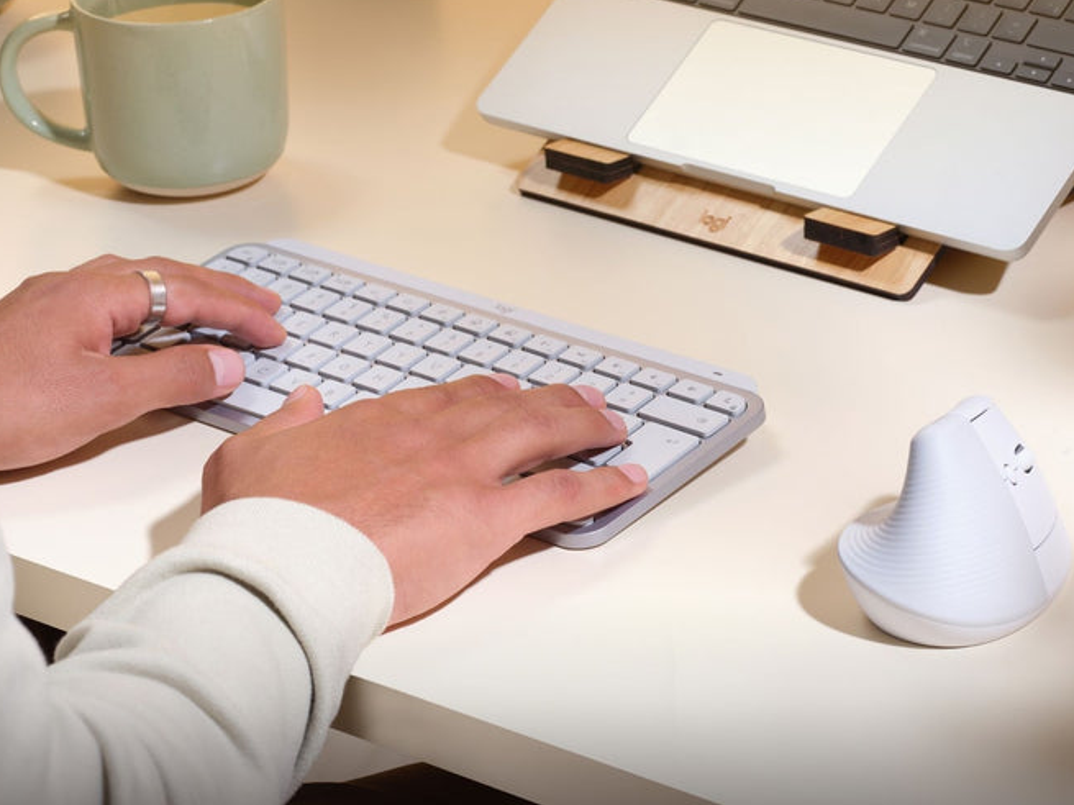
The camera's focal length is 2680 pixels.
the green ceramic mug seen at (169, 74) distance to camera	131 cm.
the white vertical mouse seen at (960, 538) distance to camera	103 cm.
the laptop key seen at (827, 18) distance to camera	135 cm.
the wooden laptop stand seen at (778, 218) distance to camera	130 cm.
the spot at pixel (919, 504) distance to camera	104 cm.
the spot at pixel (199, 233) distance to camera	133 cm.
